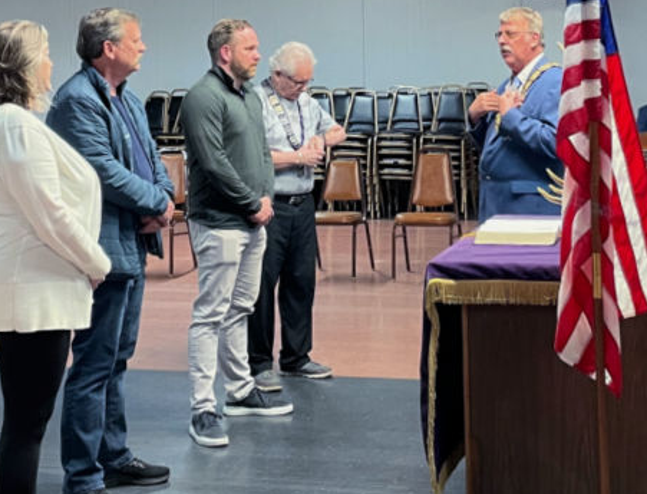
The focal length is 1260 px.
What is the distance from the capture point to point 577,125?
2976 mm

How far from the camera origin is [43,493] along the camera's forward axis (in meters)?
4.08

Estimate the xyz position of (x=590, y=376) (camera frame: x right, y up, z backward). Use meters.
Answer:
(0.65, -0.32, -3.05)

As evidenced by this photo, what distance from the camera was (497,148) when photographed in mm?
4800

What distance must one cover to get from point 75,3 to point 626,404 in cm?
1309

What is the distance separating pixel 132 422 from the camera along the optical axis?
4954 mm

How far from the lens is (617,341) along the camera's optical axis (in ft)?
9.77

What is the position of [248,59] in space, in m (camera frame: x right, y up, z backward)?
(-0.28, 0.70, -4.74)

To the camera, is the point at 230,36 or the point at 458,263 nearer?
the point at 458,263

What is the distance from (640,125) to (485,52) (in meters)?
4.23

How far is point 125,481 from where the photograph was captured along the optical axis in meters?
4.14

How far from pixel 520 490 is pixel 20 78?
5.52 feet

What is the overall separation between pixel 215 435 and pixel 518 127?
1573mm

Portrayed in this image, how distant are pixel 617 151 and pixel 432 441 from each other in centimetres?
102

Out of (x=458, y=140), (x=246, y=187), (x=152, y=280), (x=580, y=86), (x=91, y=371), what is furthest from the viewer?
(x=458, y=140)

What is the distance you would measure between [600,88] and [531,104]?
1.73m

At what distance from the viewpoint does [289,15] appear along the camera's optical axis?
48.0 ft

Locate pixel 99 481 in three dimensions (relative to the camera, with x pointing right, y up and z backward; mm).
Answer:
(-678, -711, -3833)

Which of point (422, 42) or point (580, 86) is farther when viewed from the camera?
point (422, 42)

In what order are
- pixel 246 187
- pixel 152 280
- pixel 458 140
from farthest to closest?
pixel 458 140, pixel 152 280, pixel 246 187

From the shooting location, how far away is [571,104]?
299cm

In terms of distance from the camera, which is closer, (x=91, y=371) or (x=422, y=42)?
(x=91, y=371)

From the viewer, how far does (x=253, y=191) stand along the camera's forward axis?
4807 mm
